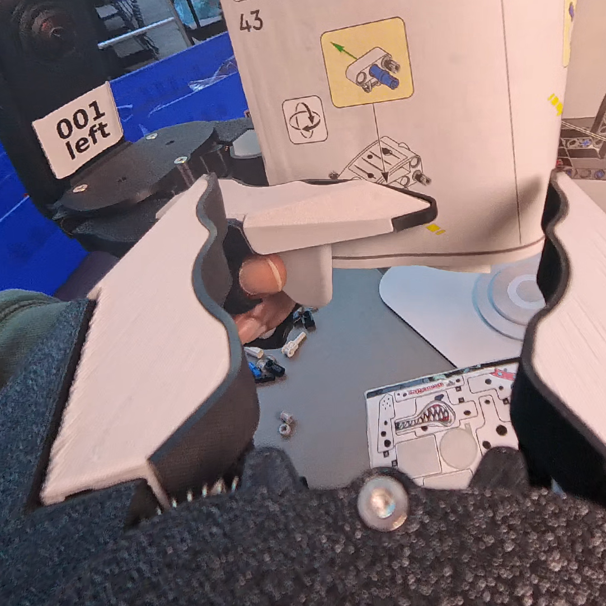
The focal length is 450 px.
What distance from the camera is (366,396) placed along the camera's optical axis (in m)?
0.345

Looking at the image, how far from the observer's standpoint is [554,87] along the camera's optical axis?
0.116m

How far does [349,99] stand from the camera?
0.137 m

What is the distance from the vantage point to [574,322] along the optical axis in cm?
7.5

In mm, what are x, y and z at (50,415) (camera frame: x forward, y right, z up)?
(77, -34, -14)

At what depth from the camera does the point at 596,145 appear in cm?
14.5

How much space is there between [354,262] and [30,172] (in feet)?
0.477

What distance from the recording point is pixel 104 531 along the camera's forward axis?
64 mm

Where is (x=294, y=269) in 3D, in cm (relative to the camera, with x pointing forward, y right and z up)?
(18.5, -0.1, 1.5)

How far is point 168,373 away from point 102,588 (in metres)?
0.029

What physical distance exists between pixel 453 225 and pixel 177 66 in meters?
0.751

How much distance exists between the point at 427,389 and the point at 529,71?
0.250 metres

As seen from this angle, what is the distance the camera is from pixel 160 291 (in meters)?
0.094

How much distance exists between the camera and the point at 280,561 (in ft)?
0.179
